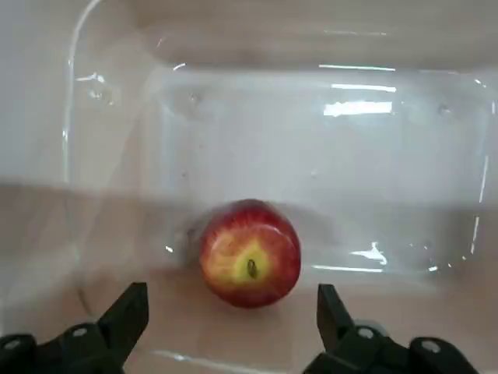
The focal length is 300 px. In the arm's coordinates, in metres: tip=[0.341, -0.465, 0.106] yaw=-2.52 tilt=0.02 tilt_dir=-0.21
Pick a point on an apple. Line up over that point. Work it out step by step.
Apple: at (251, 253)
Going straight down, the gripper lands at: (240, 259)
Offset right in the picture ~ 0.007 m
Offset up in the picture ~ 0.003 m
Picture right, in the arm's axes = (cos(yaw), sin(yaw)) = (cos(-2.52), sin(-2.52)) = (-0.813, -0.582)
Picture up, in the arm's axes = (-sin(yaw), cos(yaw)) = (0.582, -0.813)
Move = offset right * picture right + offset up * picture up = 0.007 * (-0.813, -0.582) + 0.003 * (0.582, -0.813) = (-0.004, -0.007) m
Target = tip + move = (0.341, -0.465) + (-0.004, -0.007) = (0.337, -0.472) m
Distance to move = sqrt((-0.004)**2 + (-0.007)**2) = 0.008 m
Lined up before the move (within 0.02 m)? 0.008 < 0.02, so yes
